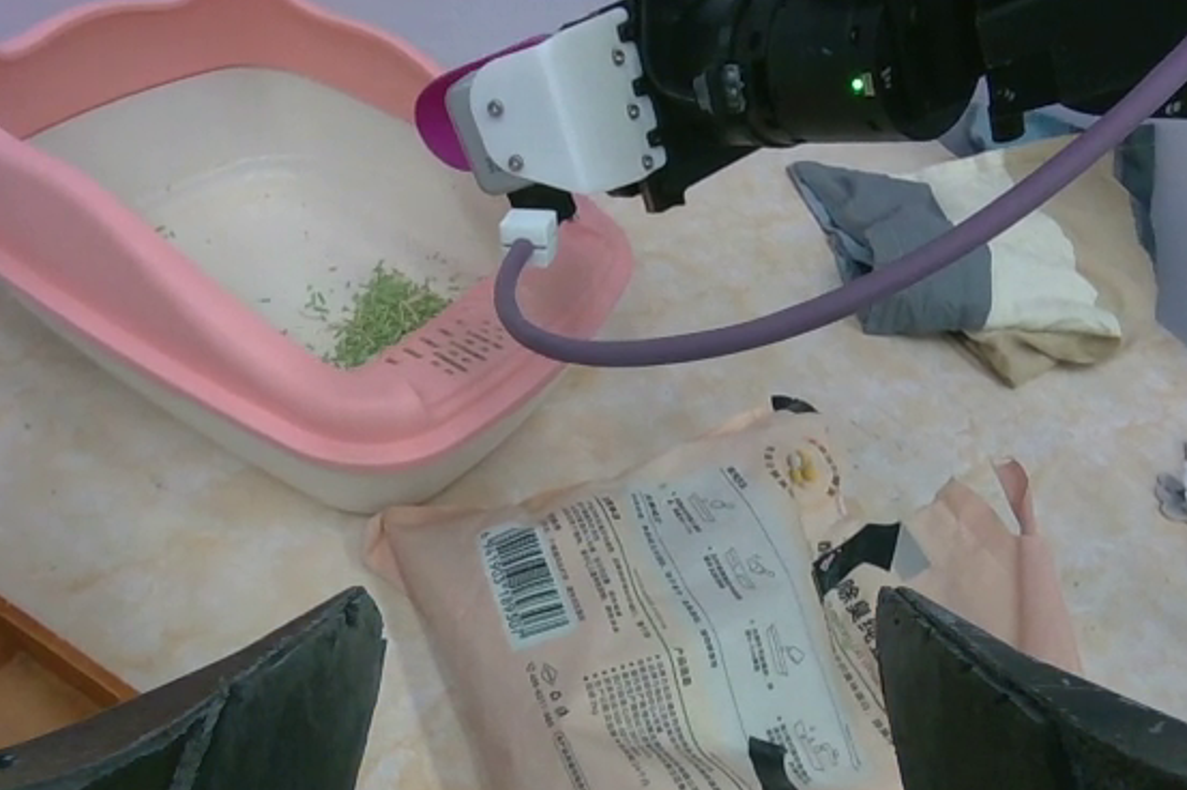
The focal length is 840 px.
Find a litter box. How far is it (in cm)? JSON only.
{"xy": [187, 331], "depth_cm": 39.7}
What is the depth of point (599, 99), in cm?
30.8
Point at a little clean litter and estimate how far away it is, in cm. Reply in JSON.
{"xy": [383, 312], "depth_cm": 57.4}
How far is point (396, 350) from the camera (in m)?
0.44
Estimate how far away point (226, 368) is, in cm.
40.0
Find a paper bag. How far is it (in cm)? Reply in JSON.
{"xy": [679, 608], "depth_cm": 39.5}
